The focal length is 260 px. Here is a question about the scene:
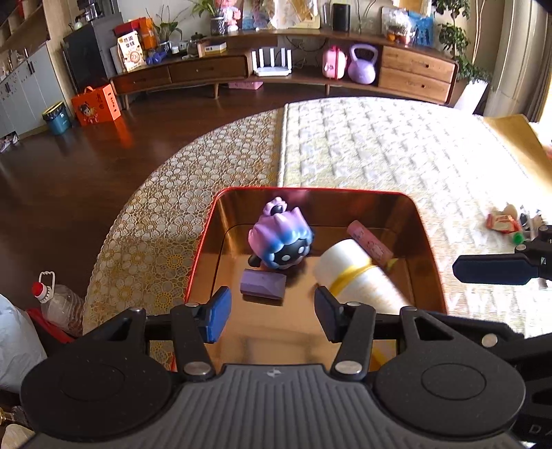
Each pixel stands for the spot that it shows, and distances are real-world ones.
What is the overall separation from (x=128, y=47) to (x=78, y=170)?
3.403ft

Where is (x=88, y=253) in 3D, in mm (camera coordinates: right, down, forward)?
(-798, 101, 907)

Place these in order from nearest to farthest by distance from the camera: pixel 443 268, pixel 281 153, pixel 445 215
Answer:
pixel 443 268 → pixel 445 215 → pixel 281 153

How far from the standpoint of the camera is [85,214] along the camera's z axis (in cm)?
105.6

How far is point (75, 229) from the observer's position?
3.280 feet

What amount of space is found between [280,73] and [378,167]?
4.968 ft

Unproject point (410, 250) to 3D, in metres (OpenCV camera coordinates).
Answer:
(0.127, 0.019, 0.217)

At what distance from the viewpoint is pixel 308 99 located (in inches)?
63.02

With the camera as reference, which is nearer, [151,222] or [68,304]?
[151,222]

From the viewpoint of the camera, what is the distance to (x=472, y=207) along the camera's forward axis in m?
0.287

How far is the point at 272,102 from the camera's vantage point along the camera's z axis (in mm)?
1589

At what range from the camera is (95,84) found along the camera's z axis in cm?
155.8

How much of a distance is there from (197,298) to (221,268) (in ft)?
0.191

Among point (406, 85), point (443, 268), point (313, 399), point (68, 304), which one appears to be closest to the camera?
point (313, 399)

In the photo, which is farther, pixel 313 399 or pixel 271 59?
pixel 271 59

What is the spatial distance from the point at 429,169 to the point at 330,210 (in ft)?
0.717

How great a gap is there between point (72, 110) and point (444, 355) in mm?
2846

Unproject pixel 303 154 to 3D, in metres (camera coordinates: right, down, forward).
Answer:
(0.044, -0.110, 0.363)

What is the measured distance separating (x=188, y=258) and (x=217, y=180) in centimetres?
12.6

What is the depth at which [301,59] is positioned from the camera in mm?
1591

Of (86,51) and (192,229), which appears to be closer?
(192,229)

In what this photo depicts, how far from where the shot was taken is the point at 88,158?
1.391m

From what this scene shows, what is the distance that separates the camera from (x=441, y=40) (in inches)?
44.38
